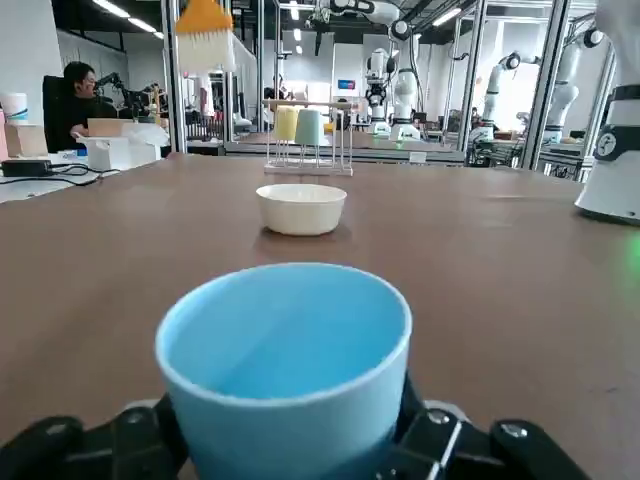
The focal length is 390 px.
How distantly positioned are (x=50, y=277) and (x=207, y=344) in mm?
290

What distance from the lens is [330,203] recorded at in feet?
1.58

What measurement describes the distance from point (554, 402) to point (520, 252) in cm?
28.0

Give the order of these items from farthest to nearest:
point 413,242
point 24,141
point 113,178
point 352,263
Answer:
point 24,141, point 113,178, point 413,242, point 352,263

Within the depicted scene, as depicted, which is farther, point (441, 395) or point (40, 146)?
point (40, 146)

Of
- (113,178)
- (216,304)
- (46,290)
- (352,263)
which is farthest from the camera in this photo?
(113,178)

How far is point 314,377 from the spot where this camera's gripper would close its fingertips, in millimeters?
7

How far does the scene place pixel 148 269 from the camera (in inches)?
14.41

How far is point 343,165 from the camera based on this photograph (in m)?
1.15

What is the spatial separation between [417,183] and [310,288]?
2.733 feet

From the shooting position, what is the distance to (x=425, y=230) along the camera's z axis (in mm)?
533

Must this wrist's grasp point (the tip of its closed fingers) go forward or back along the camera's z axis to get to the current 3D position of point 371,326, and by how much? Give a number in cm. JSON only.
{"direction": "back", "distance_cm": 2.2}

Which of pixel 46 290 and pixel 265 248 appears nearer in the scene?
pixel 46 290

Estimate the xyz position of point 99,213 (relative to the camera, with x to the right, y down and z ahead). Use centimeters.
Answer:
(-31.6, -4.6, 54.8)

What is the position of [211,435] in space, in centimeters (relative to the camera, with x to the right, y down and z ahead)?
(-2.6, 4.4, 9.0)

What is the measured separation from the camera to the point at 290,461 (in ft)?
0.29

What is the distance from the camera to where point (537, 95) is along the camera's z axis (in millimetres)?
1230

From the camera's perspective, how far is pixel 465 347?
0.858 feet

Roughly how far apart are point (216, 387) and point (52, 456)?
2.06 inches

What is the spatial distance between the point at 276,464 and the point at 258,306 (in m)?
0.06

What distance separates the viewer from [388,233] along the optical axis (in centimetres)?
51.5

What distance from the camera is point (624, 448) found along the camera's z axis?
0.604 feet

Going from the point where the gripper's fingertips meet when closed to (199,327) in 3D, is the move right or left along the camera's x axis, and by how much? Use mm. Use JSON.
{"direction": "left", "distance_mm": 32}

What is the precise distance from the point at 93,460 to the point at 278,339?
0.07m

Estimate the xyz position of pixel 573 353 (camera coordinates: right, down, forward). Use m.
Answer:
(0.169, 0.073, 0.259)

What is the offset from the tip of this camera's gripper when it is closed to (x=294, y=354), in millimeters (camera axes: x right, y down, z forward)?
(-2, -8, -5)

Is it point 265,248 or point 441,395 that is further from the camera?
point 265,248
